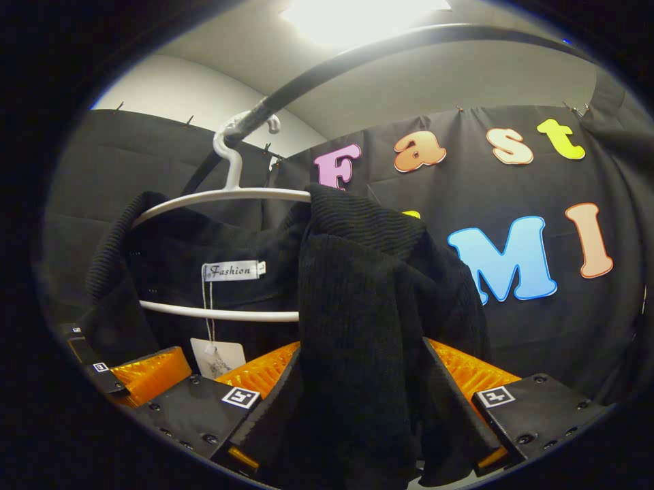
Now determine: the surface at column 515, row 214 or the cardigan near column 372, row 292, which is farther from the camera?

The surface at column 515, row 214 lies farther out.

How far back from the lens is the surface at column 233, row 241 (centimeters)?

17.8cm from the camera.

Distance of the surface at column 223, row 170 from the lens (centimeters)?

The camera is 105.3cm from the surface at column 223, row 170.

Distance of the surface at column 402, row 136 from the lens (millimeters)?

Somewhere near 859mm.

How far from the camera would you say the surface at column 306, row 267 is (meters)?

It's 0.130m away.

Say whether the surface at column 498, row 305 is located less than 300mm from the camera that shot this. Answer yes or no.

No.

